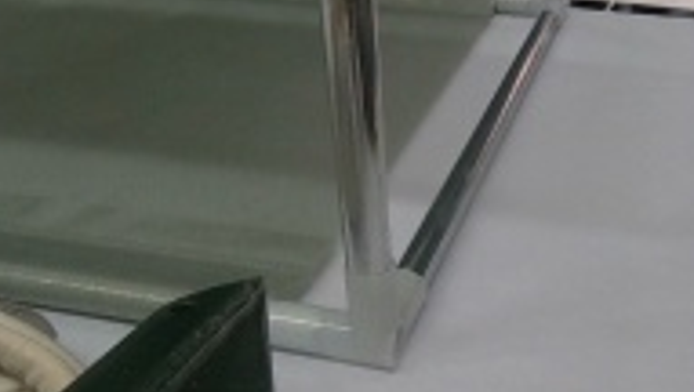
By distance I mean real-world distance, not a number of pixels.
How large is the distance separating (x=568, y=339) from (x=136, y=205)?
0.14 meters

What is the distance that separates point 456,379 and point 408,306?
2.3cm

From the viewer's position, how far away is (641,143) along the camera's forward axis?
27.7 cm

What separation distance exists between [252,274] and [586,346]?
9.2cm

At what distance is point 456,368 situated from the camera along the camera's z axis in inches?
7.23

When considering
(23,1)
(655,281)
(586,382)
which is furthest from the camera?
(23,1)

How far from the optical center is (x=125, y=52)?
0.38 meters

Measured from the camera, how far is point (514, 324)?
7.71 inches

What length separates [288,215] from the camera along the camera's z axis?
24.8 centimetres

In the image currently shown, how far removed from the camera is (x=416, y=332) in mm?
197

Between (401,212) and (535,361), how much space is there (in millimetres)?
76

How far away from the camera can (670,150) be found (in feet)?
0.89

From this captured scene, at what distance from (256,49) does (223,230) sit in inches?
6.06

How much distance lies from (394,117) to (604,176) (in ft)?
0.28

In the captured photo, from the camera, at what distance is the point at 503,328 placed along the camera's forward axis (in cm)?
19.4

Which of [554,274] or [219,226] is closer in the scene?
[554,274]

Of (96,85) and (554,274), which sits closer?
(554,274)

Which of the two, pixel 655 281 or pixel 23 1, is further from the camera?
pixel 23 1

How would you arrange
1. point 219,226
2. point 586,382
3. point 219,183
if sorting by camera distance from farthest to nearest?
point 219,183 > point 219,226 > point 586,382

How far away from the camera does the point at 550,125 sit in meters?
0.29

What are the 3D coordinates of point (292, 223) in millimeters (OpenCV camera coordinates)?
(-15, 9, 243)

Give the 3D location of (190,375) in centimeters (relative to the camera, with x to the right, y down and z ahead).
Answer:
(-1.4, 1.7, 7.6)

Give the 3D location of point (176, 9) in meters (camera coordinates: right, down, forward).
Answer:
(-0.082, -0.092, 0.434)
